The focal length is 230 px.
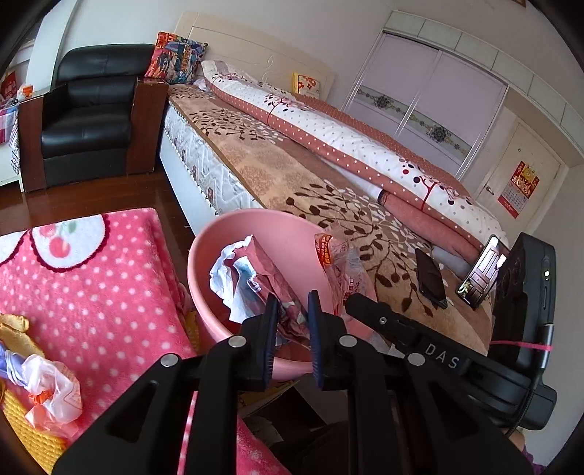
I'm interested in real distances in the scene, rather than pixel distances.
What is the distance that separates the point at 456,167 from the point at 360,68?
1.72 m

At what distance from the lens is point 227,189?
555 millimetres

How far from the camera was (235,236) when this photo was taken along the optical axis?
290 millimetres

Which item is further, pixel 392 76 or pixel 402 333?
pixel 392 76

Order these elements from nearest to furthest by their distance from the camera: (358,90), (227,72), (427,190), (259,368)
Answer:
1. (259,368)
2. (427,190)
3. (227,72)
4. (358,90)

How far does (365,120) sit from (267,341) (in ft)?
9.96

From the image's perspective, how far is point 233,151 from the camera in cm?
52.6

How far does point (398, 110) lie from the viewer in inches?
84.36

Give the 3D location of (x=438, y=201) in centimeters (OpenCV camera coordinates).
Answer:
(32.7, -8.9, 42.3)

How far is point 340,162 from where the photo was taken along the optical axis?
0.60 metres

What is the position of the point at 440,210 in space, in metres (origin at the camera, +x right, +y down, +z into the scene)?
(0.330, -0.068, 0.422)

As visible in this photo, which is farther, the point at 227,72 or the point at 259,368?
the point at 227,72

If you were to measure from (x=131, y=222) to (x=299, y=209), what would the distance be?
0.941 feet

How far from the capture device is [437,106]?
179.3cm

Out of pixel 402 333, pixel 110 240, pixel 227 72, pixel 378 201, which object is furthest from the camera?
pixel 227 72

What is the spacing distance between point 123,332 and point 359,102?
3177 mm

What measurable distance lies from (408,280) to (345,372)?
1.115 feet

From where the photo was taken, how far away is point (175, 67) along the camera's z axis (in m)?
1.00

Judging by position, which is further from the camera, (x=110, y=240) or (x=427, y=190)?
(x=427, y=190)

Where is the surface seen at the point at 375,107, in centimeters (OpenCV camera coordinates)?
(104.1, -167.1, 233.9)

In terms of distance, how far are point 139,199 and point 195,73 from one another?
1009mm

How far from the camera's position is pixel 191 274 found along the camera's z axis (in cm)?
18.5

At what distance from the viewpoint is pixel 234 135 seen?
595 millimetres
